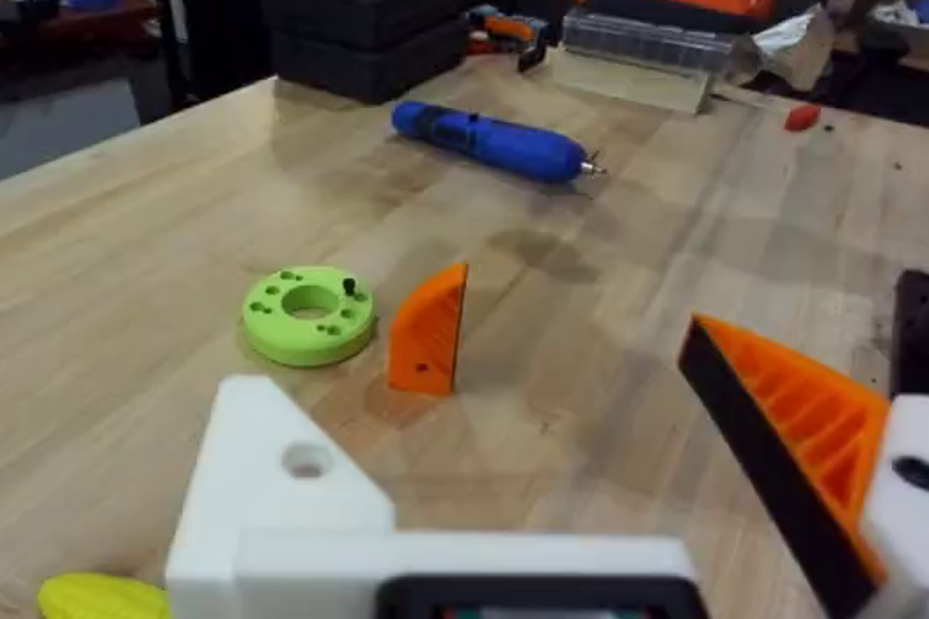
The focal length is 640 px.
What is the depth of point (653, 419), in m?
0.392
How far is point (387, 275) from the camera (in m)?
0.497
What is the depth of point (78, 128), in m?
1.543
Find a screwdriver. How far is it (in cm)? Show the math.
Position in the image: (493, 141)
Opposite edges: (390, 120), (596, 168)
Size in the image = sqrt((596 - 390)^2 + (168 - 120)^2) = 212 px
Real size: about 21.6 cm
Distance from the camera = focal length * real size / size in the image = 640 * 21.6 / 212 = 65.2 cm
